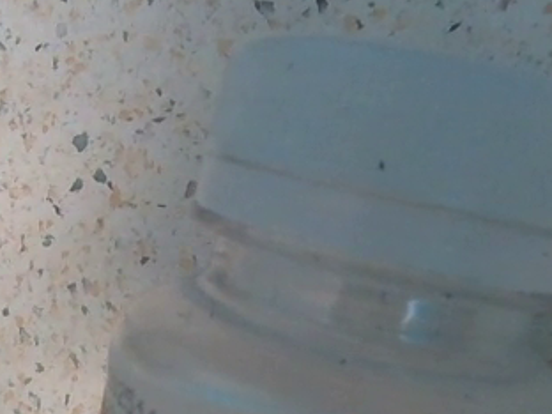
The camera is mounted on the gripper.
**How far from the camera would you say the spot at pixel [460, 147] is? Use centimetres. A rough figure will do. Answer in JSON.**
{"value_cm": 7}

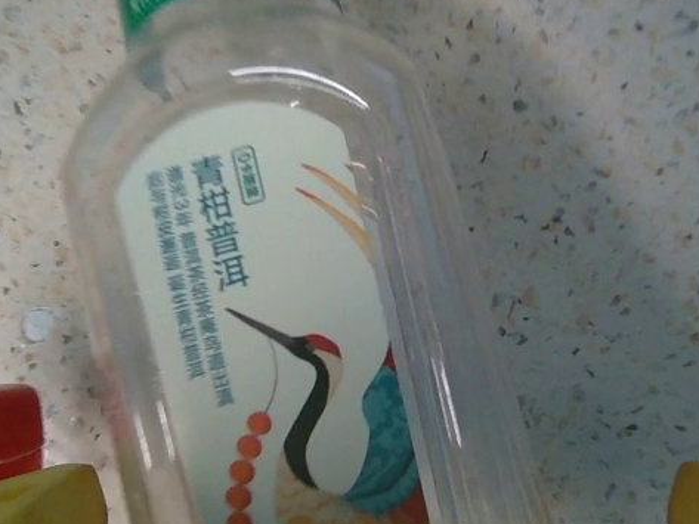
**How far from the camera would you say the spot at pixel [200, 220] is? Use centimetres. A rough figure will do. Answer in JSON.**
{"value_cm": 8}

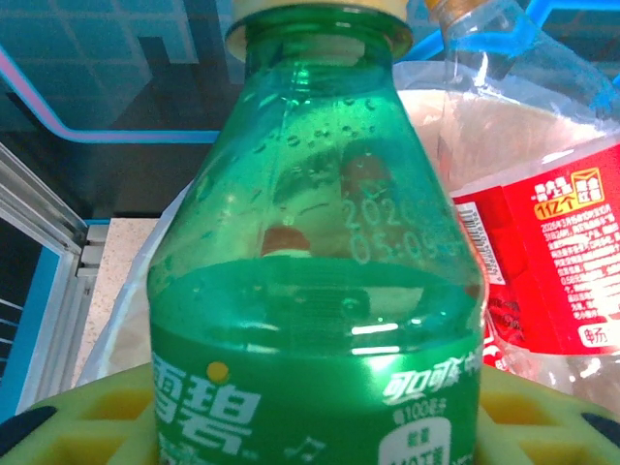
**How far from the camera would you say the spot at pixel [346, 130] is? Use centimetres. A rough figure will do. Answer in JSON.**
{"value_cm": 6}

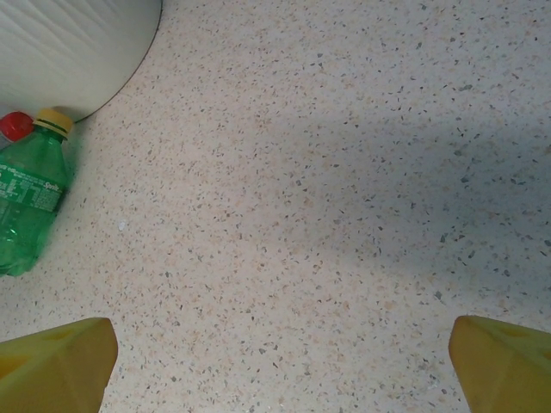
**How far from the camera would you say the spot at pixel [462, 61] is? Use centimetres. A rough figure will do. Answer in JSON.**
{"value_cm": 21}

